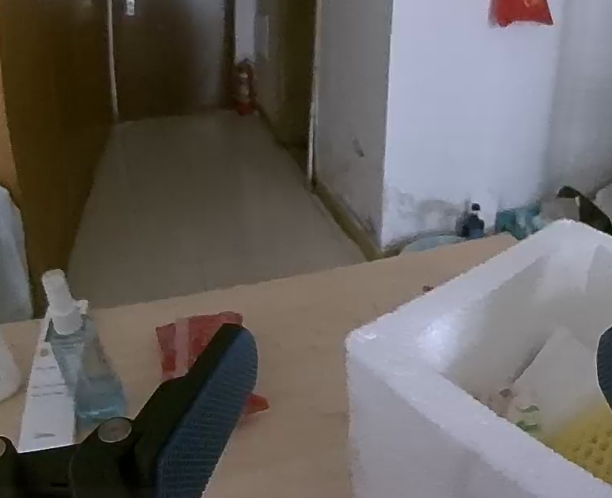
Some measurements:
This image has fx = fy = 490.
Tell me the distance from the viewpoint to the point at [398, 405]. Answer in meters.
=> around 0.17 m
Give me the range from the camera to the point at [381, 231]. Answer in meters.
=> around 1.75 m
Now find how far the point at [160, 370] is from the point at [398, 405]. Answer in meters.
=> around 0.28 m
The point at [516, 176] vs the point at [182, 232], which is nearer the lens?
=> the point at [516, 176]
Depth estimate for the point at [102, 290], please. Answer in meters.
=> around 1.80 m
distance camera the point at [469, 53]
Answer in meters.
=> around 1.48 m
